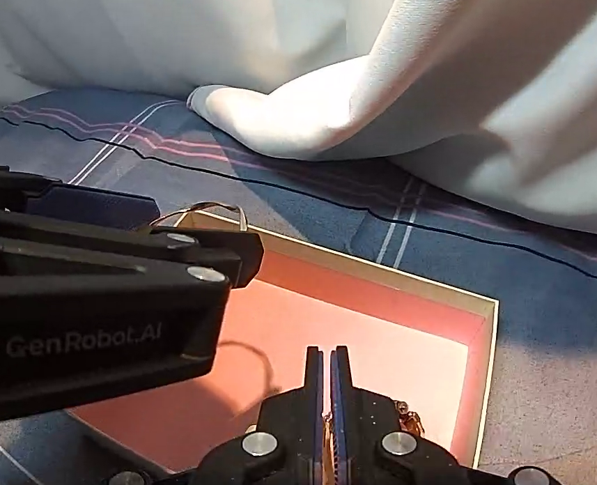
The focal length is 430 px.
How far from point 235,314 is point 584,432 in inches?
9.23

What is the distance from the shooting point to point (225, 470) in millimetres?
70

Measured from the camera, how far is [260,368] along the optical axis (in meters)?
0.24

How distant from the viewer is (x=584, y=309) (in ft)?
0.86

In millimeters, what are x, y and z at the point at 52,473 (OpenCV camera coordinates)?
(-137, 125, 182)

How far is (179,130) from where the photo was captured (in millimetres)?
442

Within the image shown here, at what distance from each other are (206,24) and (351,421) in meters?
0.38

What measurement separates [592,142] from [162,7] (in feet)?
1.21

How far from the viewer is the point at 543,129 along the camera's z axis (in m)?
0.20

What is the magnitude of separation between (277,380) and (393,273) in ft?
0.30

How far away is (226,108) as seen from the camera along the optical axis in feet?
1.16

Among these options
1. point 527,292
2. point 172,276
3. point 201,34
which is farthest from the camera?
point 201,34

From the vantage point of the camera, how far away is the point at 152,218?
0.549 ft

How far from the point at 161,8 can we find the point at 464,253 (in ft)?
1.13

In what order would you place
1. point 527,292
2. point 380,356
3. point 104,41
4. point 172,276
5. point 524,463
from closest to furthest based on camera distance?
point 172,276 < point 524,463 < point 380,356 < point 527,292 < point 104,41

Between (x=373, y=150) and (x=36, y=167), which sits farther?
(x=36, y=167)

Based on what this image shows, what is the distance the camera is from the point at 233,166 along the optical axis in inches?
15.20

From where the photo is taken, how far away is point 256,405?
22.8cm

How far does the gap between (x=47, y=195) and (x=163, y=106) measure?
15.00 inches

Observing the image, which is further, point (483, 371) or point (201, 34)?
point (201, 34)

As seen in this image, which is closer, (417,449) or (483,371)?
(417,449)

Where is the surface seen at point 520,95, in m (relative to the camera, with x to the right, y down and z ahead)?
(0.118, -0.080, 0.199)

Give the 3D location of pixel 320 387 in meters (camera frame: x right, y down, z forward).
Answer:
(0.005, 0.036, 0.103)
